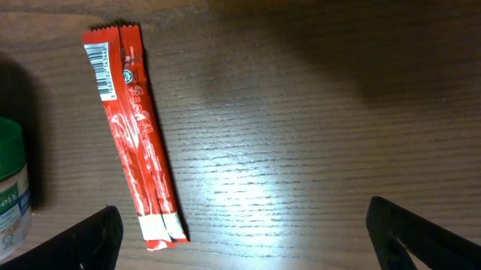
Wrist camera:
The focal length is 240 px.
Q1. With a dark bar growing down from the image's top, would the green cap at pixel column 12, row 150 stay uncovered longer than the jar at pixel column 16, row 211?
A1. no

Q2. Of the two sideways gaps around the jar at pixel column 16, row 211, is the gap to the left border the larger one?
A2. no

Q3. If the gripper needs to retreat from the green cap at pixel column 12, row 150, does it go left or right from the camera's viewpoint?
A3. right

